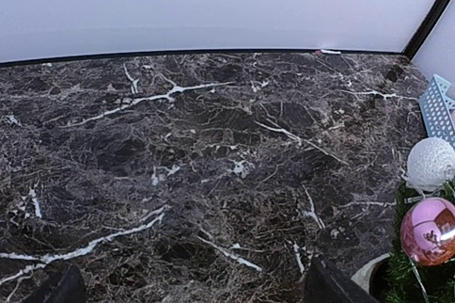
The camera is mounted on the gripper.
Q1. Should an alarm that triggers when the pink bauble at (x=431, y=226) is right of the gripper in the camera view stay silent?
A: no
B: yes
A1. A: no

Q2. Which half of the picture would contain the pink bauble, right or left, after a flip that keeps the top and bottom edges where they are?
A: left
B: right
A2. A: left

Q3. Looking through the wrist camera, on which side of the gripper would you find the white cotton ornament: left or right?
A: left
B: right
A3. B: right

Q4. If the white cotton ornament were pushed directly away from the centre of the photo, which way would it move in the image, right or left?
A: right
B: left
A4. A: right

